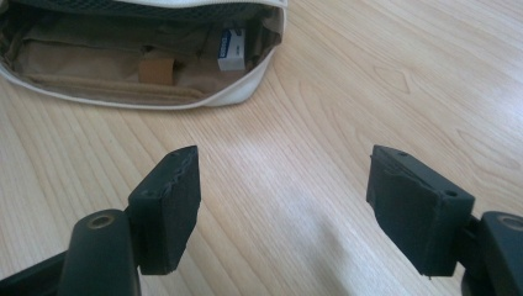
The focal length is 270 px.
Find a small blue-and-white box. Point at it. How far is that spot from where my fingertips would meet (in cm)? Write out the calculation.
Where the fingertips would meet: pixel (282, 163), depth ≈ 11.2 cm
Small blue-and-white box: pixel (232, 48), depth ≈ 18.6 cm
Ahead = object depth − fingertip depth = 18.6 − 11.2 = 7.4 cm
Right of the fingertips ≈ -2.9 cm
Down from the fingertips ≈ -7.5 cm
Total distance = √(ahead² + right² + down²) = √(7.4² + (-2.9)² + (-7.5)²) = 10.9 cm
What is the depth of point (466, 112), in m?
0.17
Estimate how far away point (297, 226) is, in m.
0.15
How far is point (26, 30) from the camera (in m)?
0.22
